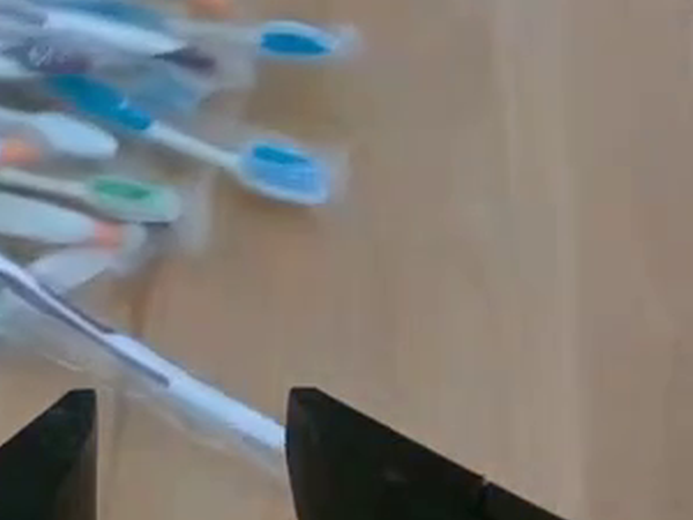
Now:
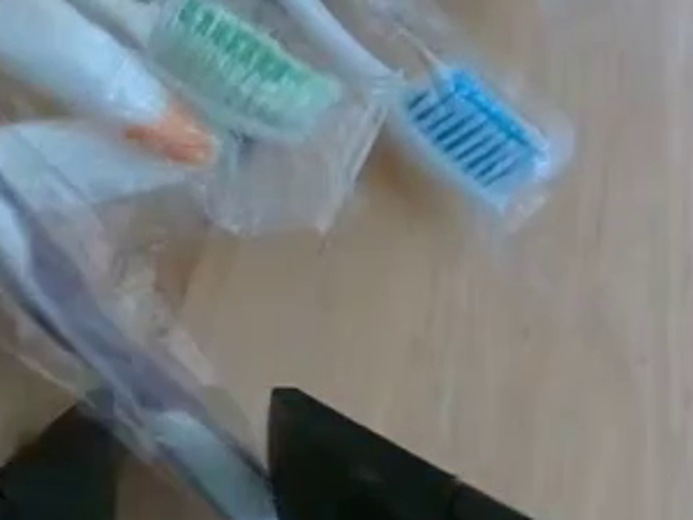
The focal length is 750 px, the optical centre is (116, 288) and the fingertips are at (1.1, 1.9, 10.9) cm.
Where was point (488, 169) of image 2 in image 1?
[301, 185]
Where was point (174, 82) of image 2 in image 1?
[105, 213]
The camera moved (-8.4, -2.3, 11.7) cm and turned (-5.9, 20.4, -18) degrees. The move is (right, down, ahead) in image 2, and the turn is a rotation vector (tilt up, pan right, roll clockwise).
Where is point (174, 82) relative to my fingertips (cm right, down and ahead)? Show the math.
Same point in image 1: (105, 213)
Lens distortion: small
Without the rotation = (105, 213) rotated by (5.9, -20.4, 18) degrees = (-134, 83)
Parallax in x = -134 - 174 = -308 px
Pixels from centre = -134 - 116 = -250 px
Depth = (focal length * move right - pixels from centre * move ahead) / parallax = (750 * (-8.4) - (-250) * 11.7) / (-308) = (-6300 - (-2925)) / (-308) = -3375 / (-308) = 11.0 cm
Right of the camera = (x - centre x) * depth / focal length = (174 - 116) * 11.0 / 750 = 0.9 cm
Down from the camera = (y - centre y) * depth / focal length = (82 - 288) * 11.0 / 750 = -3.0 cm
Offset = (right, down, depth) - fingertips = (0.9, -3.0, 11.0) - (1.1, 1.9, 10.9) = (-0.2, -4.9, 0.1) cm
Between the fingers? no
